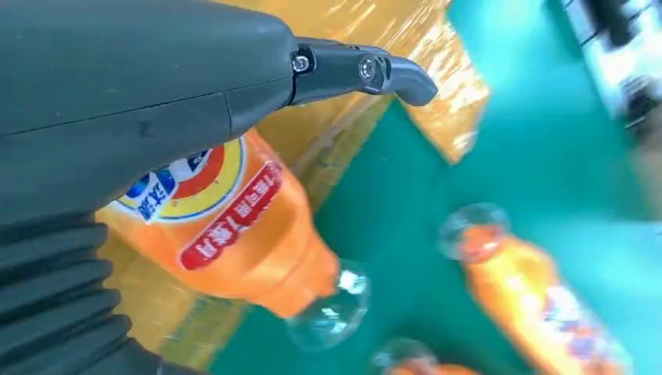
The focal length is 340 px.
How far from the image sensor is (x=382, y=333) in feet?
0.793

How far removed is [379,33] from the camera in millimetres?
234

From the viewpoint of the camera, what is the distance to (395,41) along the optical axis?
23.9cm

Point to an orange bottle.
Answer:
(233, 233)

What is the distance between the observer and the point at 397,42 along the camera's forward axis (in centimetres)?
23.9
